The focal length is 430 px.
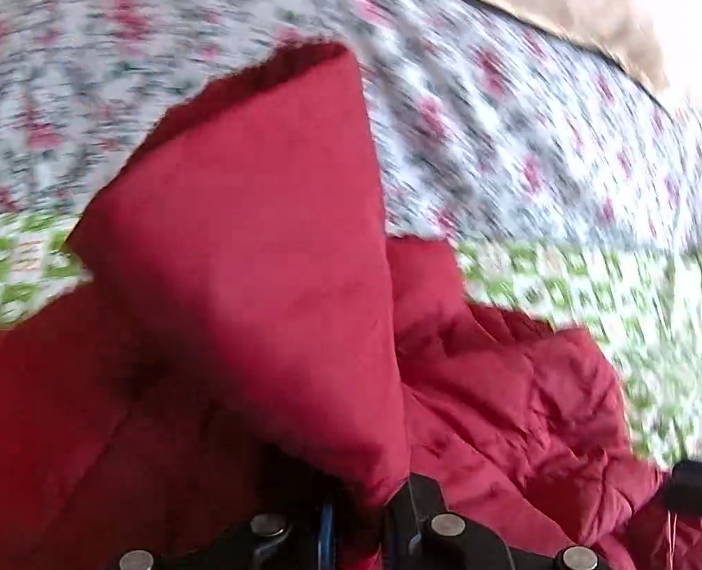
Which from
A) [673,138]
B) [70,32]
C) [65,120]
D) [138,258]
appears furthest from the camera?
[673,138]

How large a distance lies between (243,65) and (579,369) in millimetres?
360

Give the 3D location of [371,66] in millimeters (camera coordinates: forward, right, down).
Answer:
(347, 18, -195)

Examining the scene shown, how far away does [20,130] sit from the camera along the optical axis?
0.286m

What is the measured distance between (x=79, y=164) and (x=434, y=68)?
1.100ft

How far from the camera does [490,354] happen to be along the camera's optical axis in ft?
0.950

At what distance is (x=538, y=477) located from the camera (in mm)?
248

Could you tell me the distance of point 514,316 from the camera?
0.391 metres

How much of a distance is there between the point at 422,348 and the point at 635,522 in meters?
0.217

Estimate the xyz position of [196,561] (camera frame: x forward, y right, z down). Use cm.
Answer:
(6.3, -2.9, 5.0)

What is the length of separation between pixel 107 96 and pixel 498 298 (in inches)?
16.66

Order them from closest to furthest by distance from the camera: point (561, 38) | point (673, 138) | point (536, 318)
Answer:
point (536, 318), point (561, 38), point (673, 138)

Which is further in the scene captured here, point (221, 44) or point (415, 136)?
point (415, 136)

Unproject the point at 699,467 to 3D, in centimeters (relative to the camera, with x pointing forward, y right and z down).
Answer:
(18.1, 21.5, 10.5)

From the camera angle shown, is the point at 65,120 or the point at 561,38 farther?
the point at 561,38

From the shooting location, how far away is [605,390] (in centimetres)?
28.8

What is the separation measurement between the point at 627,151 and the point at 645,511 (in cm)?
49.5

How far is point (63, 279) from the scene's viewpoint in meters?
0.317

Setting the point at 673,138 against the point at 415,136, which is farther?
the point at 673,138

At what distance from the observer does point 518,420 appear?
0.266m

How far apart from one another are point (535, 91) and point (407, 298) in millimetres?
278

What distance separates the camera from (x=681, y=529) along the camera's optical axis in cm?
20.4

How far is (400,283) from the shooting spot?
0.345 metres
